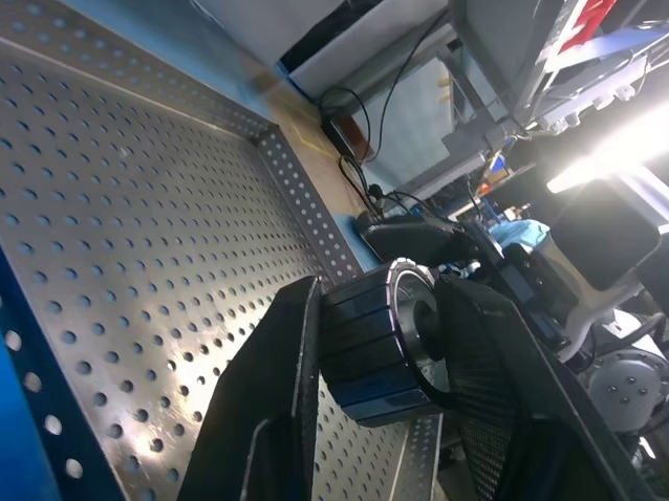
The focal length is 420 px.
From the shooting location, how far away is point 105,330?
184 millimetres

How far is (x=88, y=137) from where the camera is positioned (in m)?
0.240

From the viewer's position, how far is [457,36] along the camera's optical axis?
1056 millimetres

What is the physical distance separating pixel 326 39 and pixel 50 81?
0.811 m

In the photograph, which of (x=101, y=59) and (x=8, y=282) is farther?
(x=101, y=59)

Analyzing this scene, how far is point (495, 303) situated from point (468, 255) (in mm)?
161

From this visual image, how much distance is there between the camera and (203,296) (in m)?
0.261

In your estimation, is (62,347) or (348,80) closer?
(62,347)

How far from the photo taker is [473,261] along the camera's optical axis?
0.243 meters

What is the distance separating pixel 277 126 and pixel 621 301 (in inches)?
16.62

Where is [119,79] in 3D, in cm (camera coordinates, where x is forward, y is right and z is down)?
(29.3, -15.4, -12.3)

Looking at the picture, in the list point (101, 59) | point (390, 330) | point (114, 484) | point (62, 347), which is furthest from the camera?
point (101, 59)

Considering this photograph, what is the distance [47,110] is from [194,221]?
0.109m

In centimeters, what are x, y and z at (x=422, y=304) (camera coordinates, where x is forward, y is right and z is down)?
(9.7, 2.1, 1.3)

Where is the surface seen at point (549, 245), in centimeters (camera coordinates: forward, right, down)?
(21.3, 11.2, -0.2)

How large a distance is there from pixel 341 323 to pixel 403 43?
108.3cm

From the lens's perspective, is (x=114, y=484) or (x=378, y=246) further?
(x=378, y=246)

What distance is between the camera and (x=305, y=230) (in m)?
0.500

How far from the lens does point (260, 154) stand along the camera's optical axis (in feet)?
1.670

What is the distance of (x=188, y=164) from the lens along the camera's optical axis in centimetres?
33.3

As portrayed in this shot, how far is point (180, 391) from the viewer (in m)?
0.204

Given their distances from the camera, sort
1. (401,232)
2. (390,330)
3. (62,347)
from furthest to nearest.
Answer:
(401,232) → (62,347) → (390,330)

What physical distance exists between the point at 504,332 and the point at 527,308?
0.522 ft
